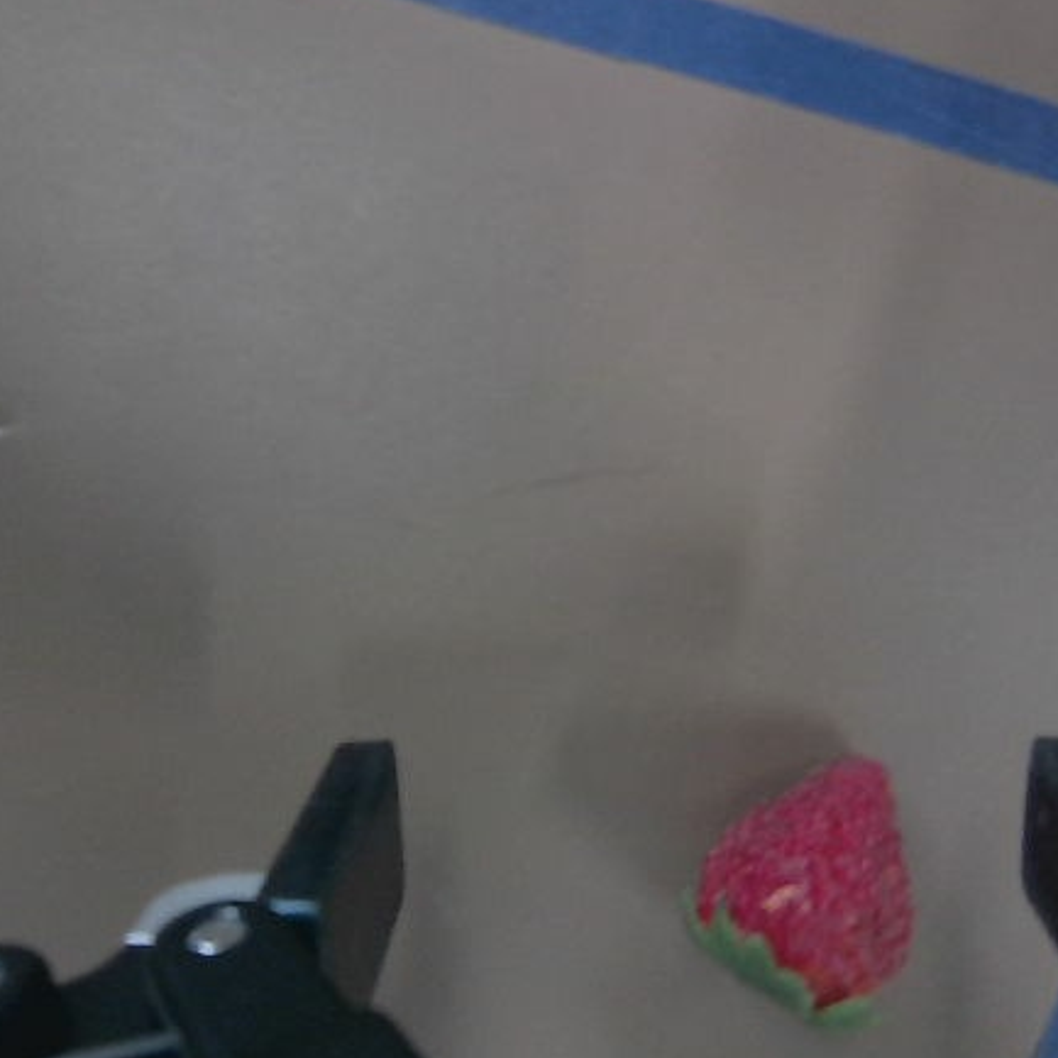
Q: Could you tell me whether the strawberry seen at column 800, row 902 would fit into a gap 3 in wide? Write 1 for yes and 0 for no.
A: 1
